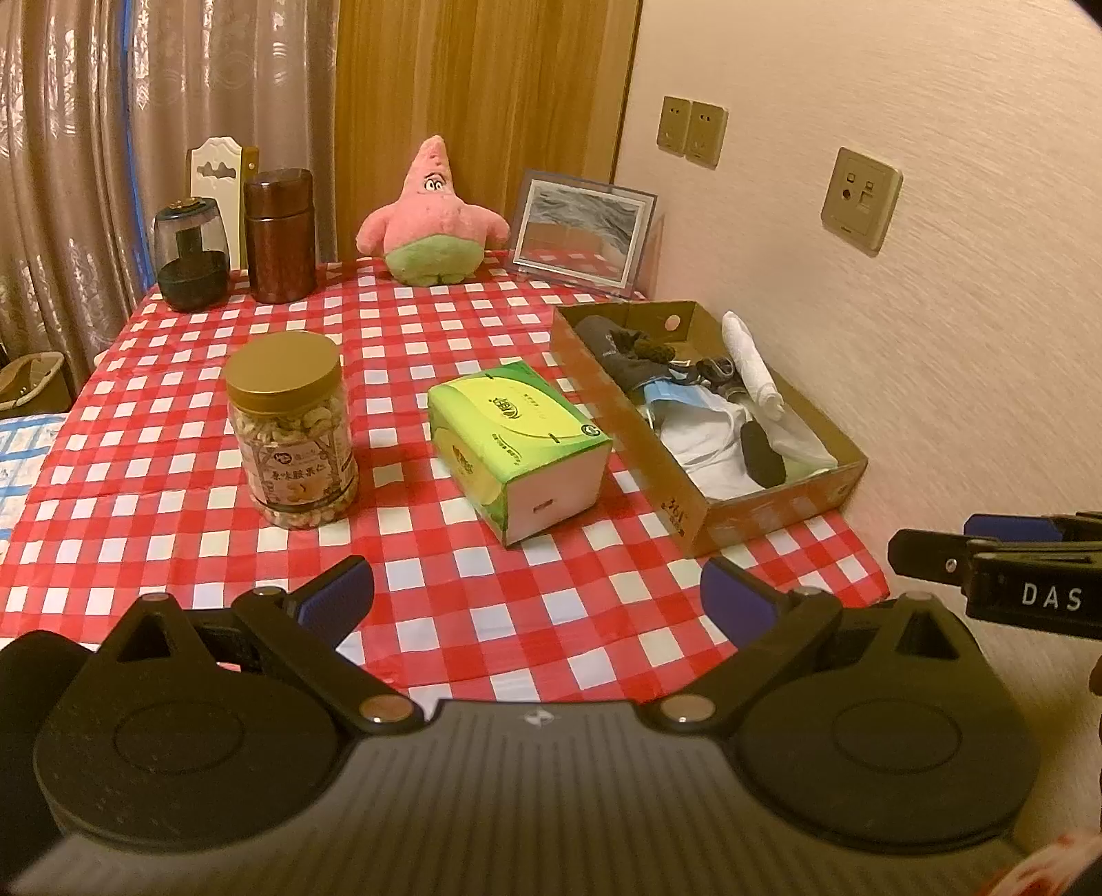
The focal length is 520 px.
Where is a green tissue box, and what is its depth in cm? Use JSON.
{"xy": [522, 452], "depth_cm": 36.5}
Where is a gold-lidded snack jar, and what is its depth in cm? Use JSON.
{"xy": [284, 387], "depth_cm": 32.4}
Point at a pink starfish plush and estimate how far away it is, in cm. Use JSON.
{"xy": [430, 238], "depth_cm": 70.1}
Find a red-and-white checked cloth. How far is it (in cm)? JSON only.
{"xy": [139, 502], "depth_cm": 37.6}
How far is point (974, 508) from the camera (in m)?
0.308
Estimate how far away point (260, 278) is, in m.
0.669
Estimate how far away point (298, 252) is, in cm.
67.1
